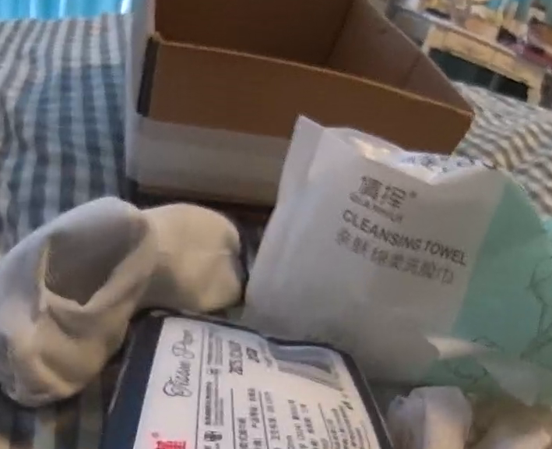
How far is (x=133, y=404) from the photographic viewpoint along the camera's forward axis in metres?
0.10

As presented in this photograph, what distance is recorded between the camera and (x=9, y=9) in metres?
1.80

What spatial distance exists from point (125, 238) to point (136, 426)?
7.9 cm

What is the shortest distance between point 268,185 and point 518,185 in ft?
0.48

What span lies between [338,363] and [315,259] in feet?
0.12

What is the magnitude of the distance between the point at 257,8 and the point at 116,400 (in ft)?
1.24

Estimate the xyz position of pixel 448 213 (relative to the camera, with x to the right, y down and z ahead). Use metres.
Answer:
(0.054, -0.005, 0.146)

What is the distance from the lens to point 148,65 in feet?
0.69

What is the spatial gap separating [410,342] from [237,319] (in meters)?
0.09

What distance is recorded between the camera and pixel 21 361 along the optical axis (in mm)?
130

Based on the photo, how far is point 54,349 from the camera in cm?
14.0

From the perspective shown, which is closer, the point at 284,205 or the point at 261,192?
the point at 284,205

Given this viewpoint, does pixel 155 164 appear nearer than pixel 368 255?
No

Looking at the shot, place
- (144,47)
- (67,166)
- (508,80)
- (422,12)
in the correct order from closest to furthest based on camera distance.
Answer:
1. (144,47)
2. (67,166)
3. (422,12)
4. (508,80)

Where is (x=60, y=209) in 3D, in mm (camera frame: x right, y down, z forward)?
(-121, -13, 256)

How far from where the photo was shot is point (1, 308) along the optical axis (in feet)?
0.45

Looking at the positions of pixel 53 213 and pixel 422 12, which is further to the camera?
pixel 422 12

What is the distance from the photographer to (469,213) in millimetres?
148

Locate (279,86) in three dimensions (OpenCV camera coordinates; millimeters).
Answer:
(2, -67, 226)

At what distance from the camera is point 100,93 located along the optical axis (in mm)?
364

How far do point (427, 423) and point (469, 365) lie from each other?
2.5 cm

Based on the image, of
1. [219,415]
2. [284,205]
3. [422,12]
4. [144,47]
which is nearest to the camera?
[219,415]

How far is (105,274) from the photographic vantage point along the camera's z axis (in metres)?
0.16
